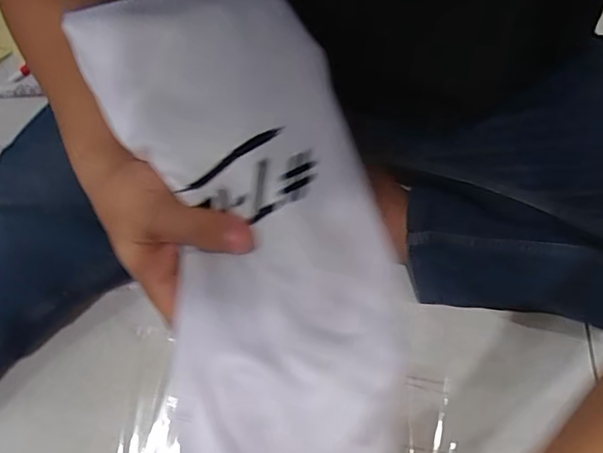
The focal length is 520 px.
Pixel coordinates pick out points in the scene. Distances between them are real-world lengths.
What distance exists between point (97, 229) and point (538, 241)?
0.404 metres

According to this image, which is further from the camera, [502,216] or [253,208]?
[502,216]

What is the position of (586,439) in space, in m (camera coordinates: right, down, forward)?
(0.160, 0.121, 0.298)

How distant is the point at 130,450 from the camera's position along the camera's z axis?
1.629 ft

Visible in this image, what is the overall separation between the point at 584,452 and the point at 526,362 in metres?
0.278

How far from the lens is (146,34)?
28.8 cm

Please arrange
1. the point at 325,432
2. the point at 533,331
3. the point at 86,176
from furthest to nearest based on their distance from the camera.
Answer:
the point at 533,331 > the point at 86,176 > the point at 325,432

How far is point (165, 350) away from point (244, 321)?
0.993 feet

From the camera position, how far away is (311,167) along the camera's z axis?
282 mm

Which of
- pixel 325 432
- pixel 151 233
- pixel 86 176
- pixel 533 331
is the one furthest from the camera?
pixel 533 331

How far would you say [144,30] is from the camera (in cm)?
28.8

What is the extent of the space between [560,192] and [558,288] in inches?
3.69

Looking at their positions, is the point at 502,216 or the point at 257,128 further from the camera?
the point at 502,216

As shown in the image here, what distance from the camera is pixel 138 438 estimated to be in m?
0.503

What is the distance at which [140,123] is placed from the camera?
0.290 meters

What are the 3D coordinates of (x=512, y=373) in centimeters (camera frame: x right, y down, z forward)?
(22.1, 15.7, 55.7)

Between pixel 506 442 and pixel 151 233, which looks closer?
pixel 151 233

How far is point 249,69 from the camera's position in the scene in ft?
0.930

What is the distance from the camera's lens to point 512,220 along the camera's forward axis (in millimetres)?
502

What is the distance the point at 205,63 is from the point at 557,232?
14.09 inches

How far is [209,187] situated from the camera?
283 mm

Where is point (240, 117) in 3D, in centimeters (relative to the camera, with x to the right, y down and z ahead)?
(-3.2, -5.6, 27.6)

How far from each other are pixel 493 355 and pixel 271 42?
42.5 centimetres
